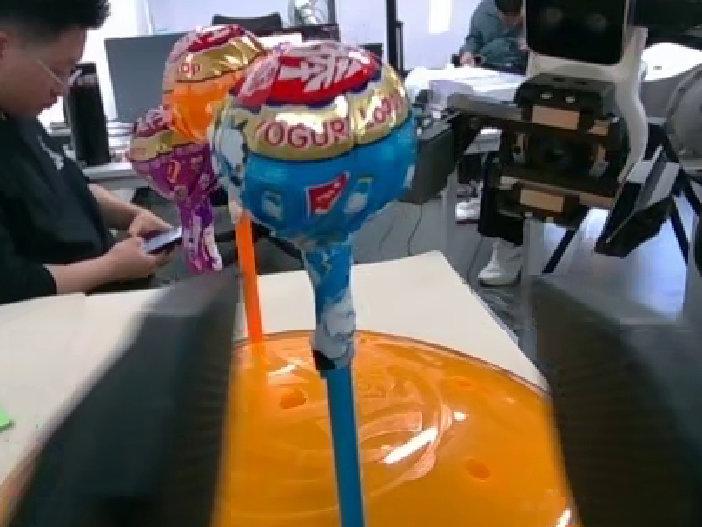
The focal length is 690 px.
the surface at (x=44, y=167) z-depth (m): 1.069
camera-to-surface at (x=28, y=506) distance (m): 0.064
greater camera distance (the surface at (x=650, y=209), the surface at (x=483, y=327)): surface at (x=483, y=327)
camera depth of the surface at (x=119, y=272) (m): 0.995
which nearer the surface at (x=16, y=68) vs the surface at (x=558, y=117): surface at (x=558, y=117)
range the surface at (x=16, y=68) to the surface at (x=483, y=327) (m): 0.761
